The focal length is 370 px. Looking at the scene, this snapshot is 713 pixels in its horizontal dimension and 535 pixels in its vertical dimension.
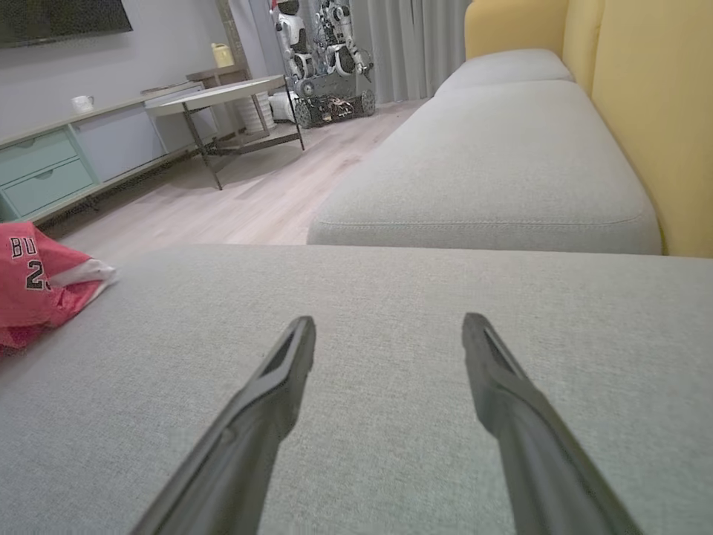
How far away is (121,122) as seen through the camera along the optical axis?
2252 millimetres

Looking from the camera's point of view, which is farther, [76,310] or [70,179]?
[70,179]

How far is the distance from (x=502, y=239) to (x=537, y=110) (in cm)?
56.3

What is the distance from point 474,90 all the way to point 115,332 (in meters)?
1.331

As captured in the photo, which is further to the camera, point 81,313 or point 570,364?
point 81,313

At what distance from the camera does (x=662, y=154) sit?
0.531 metres

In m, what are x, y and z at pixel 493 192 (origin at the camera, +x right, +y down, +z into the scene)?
(0.213, -0.117, 0.564)

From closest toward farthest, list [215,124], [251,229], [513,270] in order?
[513,270], [251,229], [215,124]

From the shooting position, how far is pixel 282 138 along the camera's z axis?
2572 mm

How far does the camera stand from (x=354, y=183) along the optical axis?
71.0cm

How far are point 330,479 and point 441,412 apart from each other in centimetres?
7.7

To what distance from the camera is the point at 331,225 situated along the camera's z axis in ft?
2.116

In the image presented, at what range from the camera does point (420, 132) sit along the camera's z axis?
92.5 cm

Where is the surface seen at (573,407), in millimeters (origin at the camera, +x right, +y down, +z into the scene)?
(130, 84, 203)

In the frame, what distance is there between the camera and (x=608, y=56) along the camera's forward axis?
3.219ft

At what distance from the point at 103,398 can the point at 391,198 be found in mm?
477

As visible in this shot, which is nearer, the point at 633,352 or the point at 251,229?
the point at 633,352

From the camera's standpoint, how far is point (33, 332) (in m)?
0.428

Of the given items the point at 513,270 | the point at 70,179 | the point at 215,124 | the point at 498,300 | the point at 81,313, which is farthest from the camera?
the point at 215,124

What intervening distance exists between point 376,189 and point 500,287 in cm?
38.9

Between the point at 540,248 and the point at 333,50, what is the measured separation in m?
3.323

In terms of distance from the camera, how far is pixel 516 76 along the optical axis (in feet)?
5.023

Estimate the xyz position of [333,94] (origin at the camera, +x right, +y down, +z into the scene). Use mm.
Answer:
(-189, -1483, 3283)
